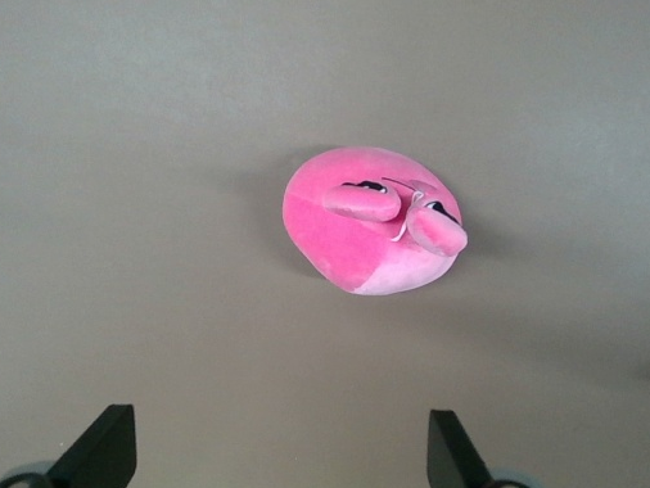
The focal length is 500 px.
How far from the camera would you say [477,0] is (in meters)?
0.540

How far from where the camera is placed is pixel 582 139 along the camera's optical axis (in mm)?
561

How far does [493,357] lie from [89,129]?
0.559m

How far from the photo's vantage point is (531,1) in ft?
1.765

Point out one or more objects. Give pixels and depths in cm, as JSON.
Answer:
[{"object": "pink toy", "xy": [373, 222], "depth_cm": 43.4}]

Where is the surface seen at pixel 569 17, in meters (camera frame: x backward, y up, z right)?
(-0.539, 0.243, 0.262)

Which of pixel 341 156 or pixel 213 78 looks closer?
pixel 341 156

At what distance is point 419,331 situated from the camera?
0.609 metres

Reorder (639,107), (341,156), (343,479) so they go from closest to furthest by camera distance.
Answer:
(341,156) → (639,107) → (343,479)

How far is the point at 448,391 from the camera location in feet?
2.036

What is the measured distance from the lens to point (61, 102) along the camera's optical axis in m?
0.578

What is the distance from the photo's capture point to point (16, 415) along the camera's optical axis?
0.656 m

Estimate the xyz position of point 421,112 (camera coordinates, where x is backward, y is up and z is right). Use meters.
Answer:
(-0.563, 0.147, 0.108)

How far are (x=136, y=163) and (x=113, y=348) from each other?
0.240m

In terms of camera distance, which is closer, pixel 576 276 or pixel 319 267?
pixel 319 267

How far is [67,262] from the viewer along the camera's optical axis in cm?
61.4

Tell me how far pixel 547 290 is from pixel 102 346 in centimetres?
55.8

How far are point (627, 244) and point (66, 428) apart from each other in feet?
2.448
